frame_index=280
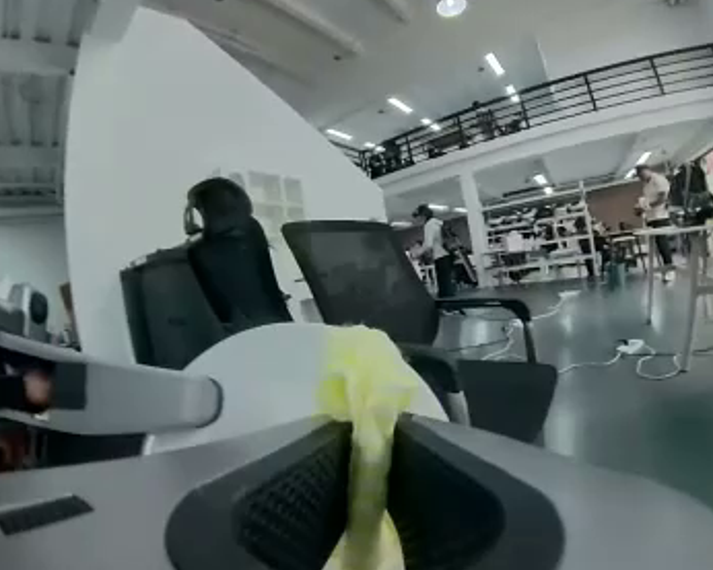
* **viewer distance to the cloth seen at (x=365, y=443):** 93 millimetres.
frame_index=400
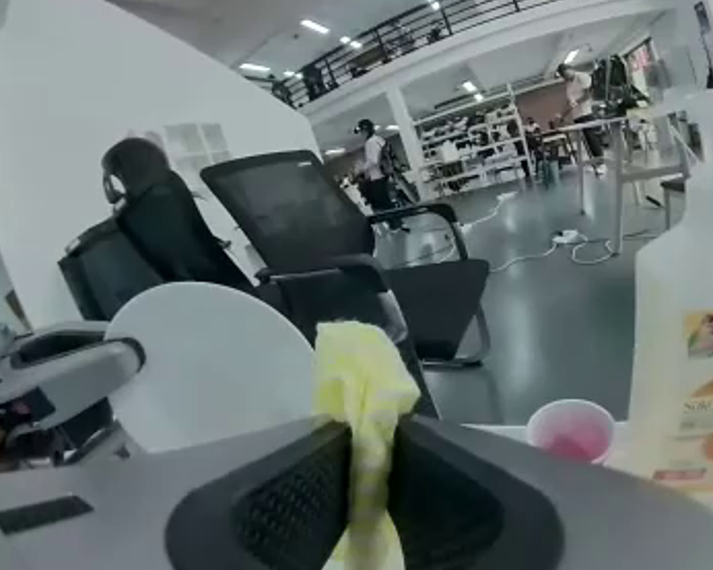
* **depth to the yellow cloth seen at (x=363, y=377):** 97 millimetres.
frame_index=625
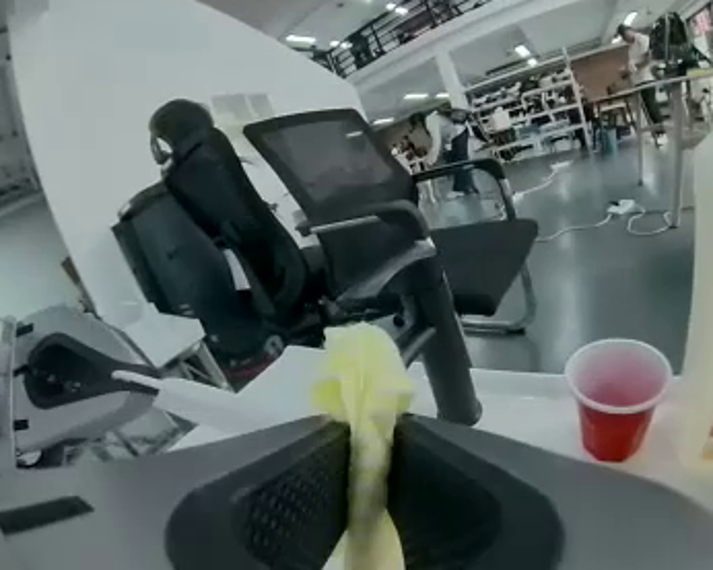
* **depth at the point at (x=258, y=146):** 783 millimetres.
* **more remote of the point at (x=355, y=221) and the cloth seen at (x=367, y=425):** The point at (x=355, y=221).
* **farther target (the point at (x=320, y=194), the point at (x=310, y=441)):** The point at (x=320, y=194).
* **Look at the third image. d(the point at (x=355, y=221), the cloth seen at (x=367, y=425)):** 560 millimetres.
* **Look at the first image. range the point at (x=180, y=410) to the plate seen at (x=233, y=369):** 34 millimetres.
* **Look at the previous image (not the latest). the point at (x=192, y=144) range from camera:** 2541 millimetres.
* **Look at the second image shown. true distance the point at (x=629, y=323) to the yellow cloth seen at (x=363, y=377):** 1383 millimetres.
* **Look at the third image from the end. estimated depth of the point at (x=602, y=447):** 921 millimetres.
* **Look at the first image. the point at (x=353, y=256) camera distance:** 951 millimetres.
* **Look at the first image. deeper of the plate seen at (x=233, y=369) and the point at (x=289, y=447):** The plate seen at (x=233, y=369).
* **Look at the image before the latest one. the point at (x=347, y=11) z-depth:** 4587 millimetres.
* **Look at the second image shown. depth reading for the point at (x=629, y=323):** 969 millimetres.
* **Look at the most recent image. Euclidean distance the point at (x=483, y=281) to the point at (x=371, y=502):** 577 millimetres.
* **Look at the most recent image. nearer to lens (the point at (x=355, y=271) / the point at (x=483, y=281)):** The point at (x=483, y=281).
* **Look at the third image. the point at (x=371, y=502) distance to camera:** 97 millimetres.
